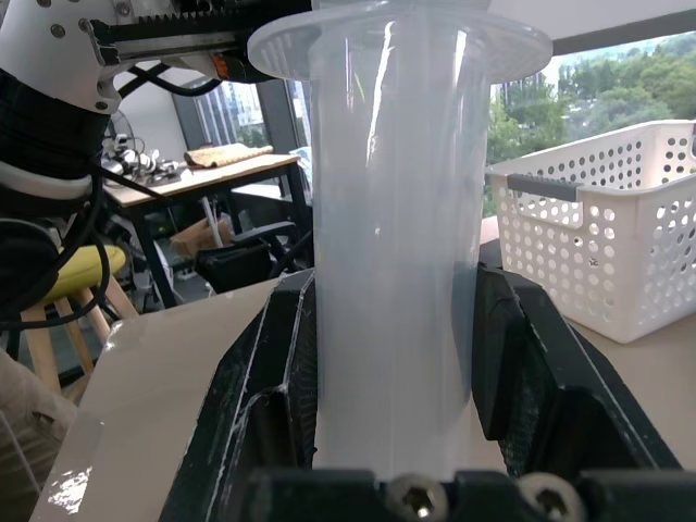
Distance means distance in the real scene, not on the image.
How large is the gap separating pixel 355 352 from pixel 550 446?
36 millimetres

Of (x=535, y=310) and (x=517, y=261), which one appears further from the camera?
(x=517, y=261)

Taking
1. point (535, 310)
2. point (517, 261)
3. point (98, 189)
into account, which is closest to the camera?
point (535, 310)

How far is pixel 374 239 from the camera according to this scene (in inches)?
3.03

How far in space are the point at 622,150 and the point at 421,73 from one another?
461 millimetres

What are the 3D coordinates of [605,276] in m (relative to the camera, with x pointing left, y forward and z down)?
(-0.187, 0.302, 0.011)

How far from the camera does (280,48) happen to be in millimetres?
80

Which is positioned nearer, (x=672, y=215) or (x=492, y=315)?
(x=492, y=315)

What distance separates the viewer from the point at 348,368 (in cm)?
8.3

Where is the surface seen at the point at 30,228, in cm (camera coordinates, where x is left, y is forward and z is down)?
(16.2, 22.3, -1.7)

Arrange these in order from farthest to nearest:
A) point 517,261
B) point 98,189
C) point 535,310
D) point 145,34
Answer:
point 517,261
point 98,189
point 145,34
point 535,310

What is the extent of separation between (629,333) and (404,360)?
0.29 metres

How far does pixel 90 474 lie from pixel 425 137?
32.2cm

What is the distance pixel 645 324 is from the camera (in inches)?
11.80

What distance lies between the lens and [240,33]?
0.419 feet

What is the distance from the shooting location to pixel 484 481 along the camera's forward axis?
55mm

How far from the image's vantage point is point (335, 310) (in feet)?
0.27

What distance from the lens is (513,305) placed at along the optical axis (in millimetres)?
70

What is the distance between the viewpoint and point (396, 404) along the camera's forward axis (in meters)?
0.08

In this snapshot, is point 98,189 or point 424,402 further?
point 98,189

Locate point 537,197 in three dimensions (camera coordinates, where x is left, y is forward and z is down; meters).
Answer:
(-0.156, 0.339, -0.051)

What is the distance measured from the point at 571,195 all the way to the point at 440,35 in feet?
0.89
